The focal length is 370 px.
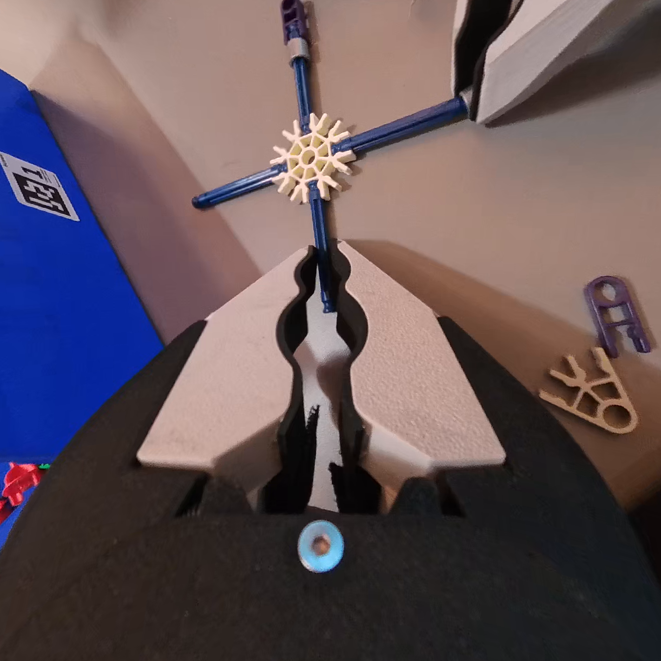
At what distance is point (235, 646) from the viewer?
0.046m

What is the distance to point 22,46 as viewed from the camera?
24.9cm

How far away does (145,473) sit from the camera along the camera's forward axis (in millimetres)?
65

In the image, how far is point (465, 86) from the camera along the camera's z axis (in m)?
0.123

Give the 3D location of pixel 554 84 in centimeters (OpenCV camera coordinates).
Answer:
(7.7, -8.5, 11.9)

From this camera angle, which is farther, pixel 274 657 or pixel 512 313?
pixel 512 313

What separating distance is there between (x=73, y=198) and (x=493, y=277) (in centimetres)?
22.3

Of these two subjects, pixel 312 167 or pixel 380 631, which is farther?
pixel 312 167

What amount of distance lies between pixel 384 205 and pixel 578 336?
8.0 centimetres

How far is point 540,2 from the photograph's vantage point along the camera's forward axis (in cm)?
8.2

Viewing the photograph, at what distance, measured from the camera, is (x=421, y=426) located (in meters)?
0.072

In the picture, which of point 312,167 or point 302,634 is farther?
point 312,167

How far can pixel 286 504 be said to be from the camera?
0.158 metres

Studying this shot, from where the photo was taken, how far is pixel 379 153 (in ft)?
0.472

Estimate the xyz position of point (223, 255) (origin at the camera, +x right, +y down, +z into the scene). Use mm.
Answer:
(-51, -38, 175)

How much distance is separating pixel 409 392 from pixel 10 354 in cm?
12.3

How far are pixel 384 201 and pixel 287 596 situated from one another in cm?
12.9
